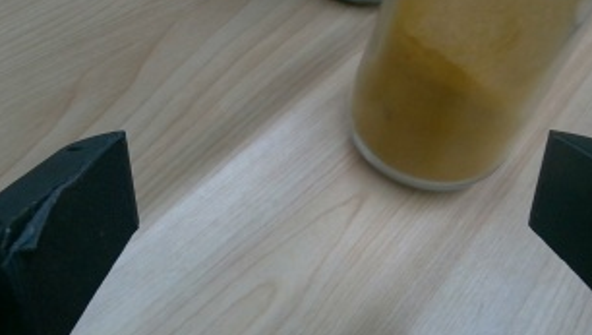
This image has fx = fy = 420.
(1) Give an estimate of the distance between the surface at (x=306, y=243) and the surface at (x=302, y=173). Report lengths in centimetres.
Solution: around 3.7 cm
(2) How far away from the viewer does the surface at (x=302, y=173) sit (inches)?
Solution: around 8.6 in
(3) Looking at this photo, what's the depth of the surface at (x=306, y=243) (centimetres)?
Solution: around 20.1 cm
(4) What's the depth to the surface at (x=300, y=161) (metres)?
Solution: around 0.222 m
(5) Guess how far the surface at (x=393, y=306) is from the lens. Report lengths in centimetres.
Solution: around 19.1 cm
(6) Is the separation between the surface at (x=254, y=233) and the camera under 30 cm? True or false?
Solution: true
